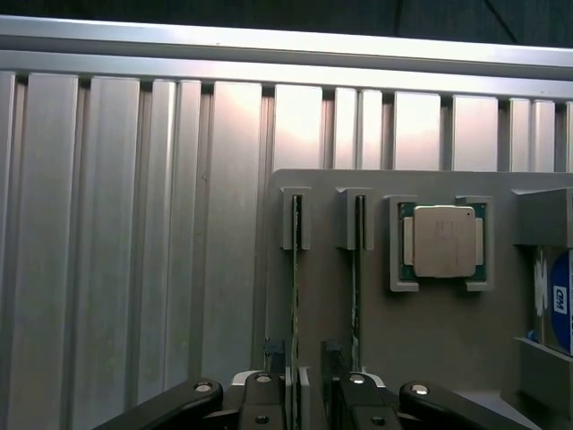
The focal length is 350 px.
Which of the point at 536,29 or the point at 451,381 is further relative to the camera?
the point at 536,29

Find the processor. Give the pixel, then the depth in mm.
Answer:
(444, 240), 210 mm

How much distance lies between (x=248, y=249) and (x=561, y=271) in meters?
0.183

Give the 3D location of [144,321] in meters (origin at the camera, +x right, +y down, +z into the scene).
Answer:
(-0.090, 0.065, 0.223)

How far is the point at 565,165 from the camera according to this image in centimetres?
23.8

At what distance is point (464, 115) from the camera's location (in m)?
0.235

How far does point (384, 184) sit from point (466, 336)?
11.0 centimetres

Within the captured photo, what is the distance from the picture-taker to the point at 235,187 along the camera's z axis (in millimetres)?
228

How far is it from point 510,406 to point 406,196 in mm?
141

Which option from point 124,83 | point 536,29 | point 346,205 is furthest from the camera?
point 536,29

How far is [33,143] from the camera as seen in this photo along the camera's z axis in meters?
0.224

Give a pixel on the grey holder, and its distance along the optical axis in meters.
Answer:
(448, 340), 0.222 meters

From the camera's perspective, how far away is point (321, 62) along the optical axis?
9.24 inches

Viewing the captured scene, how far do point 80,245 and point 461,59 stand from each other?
0.281 m

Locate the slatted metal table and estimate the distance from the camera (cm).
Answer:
(135, 224), 22.5 cm

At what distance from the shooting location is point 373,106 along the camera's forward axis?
23.4cm

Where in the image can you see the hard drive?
[559,305]

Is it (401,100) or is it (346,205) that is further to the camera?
(401,100)

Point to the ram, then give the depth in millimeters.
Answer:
(295,287), 199 millimeters

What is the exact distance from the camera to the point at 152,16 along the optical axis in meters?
1.081

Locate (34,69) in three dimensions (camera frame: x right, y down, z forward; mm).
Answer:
(-162, -97, 225)

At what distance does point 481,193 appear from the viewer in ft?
0.744
